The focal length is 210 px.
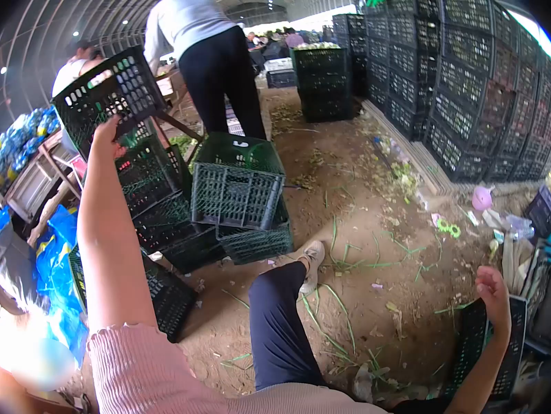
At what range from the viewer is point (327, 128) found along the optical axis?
181.6 cm

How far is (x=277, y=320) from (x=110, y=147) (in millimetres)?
487

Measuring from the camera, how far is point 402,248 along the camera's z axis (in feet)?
2.94

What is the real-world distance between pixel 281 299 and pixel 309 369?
19.8 cm

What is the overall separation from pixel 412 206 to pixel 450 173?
0.38 meters

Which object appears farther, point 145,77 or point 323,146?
point 323,146

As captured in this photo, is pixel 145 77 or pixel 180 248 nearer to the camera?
pixel 145 77

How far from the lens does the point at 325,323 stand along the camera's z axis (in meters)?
0.74

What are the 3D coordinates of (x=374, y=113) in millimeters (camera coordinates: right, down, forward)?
(902, -865, 1669)

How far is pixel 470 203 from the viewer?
38.24 inches

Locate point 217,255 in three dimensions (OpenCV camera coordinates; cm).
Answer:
(-28.6, 23.4, 99.9)

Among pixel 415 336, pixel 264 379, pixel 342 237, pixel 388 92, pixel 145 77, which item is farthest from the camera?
pixel 388 92

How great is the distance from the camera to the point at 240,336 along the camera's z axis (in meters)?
0.76

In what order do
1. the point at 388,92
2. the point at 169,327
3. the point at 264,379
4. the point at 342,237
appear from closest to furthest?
the point at 264,379, the point at 169,327, the point at 342,237, the point at 388,92

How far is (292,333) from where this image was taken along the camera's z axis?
0.43m

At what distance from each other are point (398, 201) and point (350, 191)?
0.988 ft

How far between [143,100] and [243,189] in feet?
1.39

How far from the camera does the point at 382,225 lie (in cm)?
100.0

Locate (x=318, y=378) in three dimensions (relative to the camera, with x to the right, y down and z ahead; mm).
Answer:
(109, 425, 397)

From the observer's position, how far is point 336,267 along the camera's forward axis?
0.89m

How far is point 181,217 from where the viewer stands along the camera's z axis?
75.9cm

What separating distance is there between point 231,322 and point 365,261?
649 millimetres

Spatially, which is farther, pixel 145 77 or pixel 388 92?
pixel 388 92
